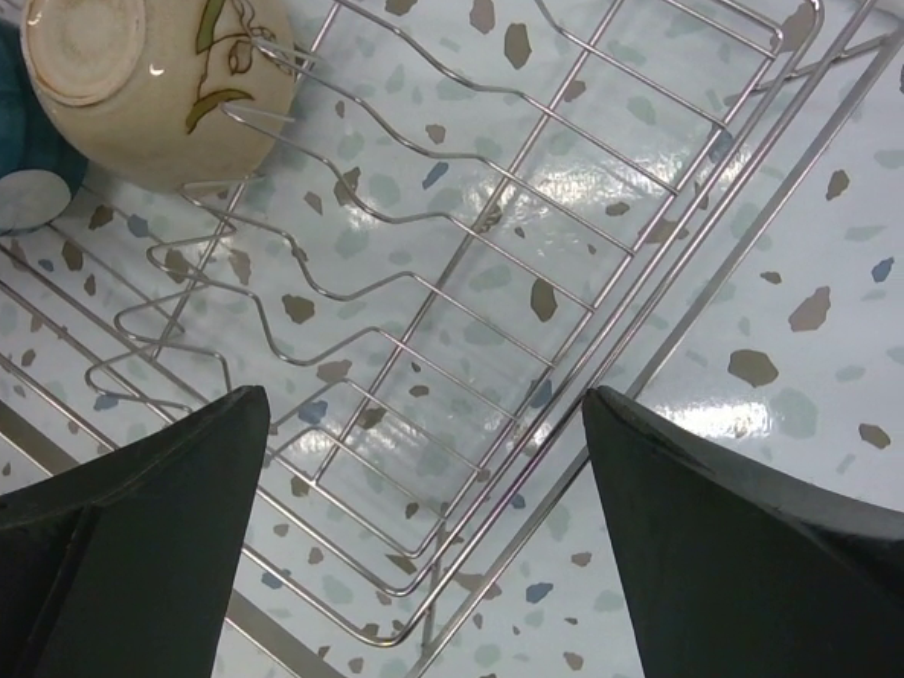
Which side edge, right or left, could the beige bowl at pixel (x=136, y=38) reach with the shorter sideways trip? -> left
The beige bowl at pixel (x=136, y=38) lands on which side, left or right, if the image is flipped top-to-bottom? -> left
